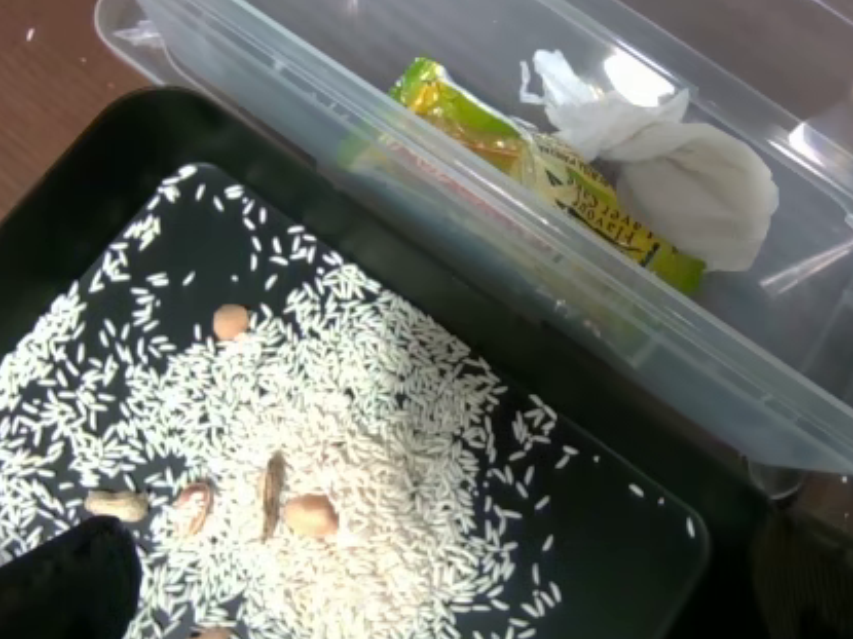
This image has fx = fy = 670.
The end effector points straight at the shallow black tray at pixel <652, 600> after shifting 7.6 centimetres right and 12.4 centimetres down.
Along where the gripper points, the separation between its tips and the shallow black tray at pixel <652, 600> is 9.7 centimetres.
